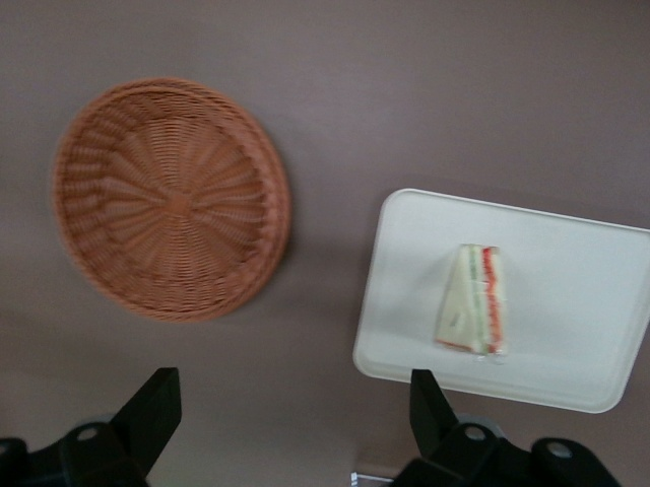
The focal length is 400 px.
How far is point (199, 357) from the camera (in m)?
0.566
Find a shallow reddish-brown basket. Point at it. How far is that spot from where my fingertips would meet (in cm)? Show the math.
Where the fingertips would meet: pixel (298, 374), depth ≈ 16.3 cm
Shallow reddish-brown basket: pixel (173, 203), depth ≈ 51.2 cm
Forward = object depth − fingertip depth = 51.2 − 16.3 = 34.9 cm
Right of the fingertips ≈ -18.9 cm
Down from the fingertips ≈ -11.2 cm
Distance = √(forward² + right² + down²) = √(34.9² + (-18.9)² + (-11.2)²) = 41.2 cm
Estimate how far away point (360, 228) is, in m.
0.520
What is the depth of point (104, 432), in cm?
10.6
